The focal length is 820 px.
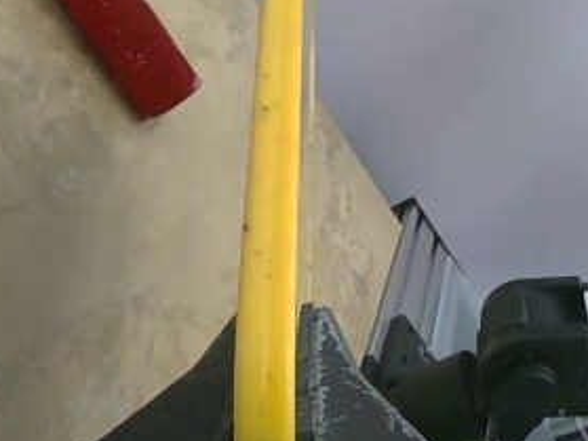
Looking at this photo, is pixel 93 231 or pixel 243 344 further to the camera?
pixel 93 231

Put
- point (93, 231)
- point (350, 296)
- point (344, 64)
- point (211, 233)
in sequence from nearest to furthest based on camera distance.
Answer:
point (93, 231) < point (211, 233) < point (350, 296) < point (344, 64)

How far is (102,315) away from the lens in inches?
15.26

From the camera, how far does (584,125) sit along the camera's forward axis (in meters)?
0.742

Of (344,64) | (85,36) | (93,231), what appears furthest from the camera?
(344,64)

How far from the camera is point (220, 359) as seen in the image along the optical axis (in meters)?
0.114

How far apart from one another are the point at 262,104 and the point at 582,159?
71.4 cm

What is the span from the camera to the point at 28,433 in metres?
0.325

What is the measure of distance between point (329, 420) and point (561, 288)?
0.462 metres

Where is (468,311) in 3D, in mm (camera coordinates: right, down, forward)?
(174, 89, 811)

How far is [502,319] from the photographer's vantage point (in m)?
0.517

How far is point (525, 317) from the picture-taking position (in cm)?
50.9

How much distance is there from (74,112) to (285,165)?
1.195 feet

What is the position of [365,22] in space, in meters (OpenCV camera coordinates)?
(0.066, -0.182, 0.747)

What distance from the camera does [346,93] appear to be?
30.79 inches

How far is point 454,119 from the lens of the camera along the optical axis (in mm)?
770

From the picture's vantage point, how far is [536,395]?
0.493 metres

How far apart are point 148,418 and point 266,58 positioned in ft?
0.152

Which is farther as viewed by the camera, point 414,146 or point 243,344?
point 414,146

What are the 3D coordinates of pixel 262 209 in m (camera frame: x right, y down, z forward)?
(-0.003, -0.001, 0.091)

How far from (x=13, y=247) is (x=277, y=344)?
0.302 metres

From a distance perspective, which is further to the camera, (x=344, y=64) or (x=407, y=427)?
(x=344, y=64)

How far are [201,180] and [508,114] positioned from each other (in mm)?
361
